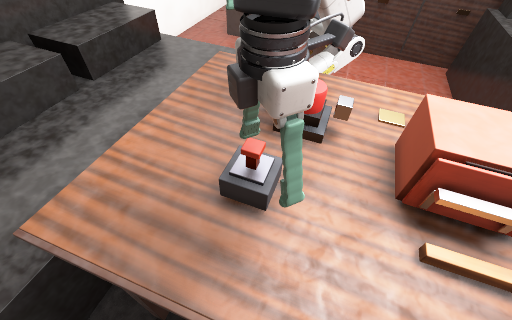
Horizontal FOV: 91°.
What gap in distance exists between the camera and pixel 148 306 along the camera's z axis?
0.836m

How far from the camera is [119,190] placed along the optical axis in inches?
20.09

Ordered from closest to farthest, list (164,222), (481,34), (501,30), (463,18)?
(164,222)
(501,30)
(481,34)
(463,18)

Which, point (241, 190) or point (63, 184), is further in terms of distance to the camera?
point (63, 184)

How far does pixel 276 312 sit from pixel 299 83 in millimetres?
333

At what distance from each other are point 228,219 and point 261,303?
0.154 metres

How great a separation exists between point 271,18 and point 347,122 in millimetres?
504

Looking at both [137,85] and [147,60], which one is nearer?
[137,85]

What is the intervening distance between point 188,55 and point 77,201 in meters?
1.454

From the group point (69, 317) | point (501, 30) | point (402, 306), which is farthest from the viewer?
point (501, 30)

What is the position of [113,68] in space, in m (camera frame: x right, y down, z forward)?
(-0.876, -0.562, 1.539)

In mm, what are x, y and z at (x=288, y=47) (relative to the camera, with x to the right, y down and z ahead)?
(27, -94, 210)

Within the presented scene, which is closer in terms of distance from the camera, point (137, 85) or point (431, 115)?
point (431, 115)

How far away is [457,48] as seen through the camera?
2500 mm

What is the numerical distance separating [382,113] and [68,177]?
1.135 meters

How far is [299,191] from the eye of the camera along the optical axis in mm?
311

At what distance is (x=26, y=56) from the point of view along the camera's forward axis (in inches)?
47.07

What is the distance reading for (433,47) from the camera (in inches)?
101.01

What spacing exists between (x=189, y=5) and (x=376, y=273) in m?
3.424

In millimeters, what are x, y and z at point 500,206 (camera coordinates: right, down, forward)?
(406, 77, 416)

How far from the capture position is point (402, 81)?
95.55 inches

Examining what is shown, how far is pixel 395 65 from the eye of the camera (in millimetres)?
2651

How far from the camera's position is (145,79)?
1.474m
